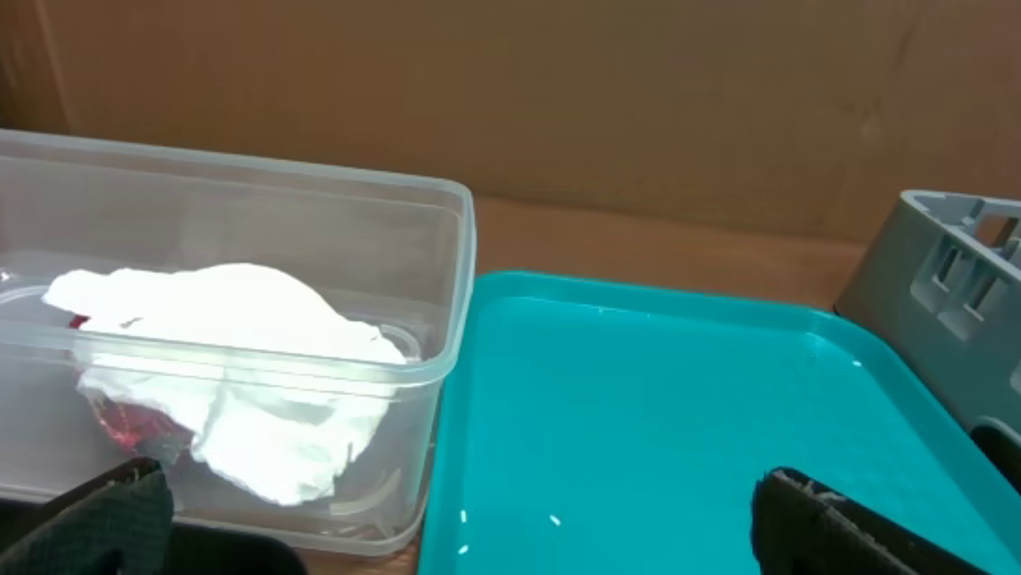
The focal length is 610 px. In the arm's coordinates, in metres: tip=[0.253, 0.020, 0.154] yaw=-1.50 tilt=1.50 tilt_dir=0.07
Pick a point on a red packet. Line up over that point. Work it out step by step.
Red packet: pixel (132, 423)
Going straight down, the gripper lands: below the picture
Gap right in the picture ≈ -0.126 m
Gap up in the picture ≈ 0.120 m
Picture right, in the arm's axes = (cos(yaw), sin(yaw)) = (cos(-1.50), sin(-1.50)) = (0.071, -0.997)
Picture up, in the arm's axes = (-sin(yaw), cos(yaw)) = (0.997, 0.071)
Move = gap right · picture right + gap up · picture up = -0.126 · (0.071, -0.997) + 0.120 · (0.997, 0.071) = (0.111, 0.134) m
Target = tip + move = (0.253, 0.020) + (0.111, 0.134) = (0.364, 0.154) m
Length of the move = √(0.111² + 0.134²) = 0.174 m
Lined up to begin with (within 0.02 m)? 0.174 ≥ 0.02, so no
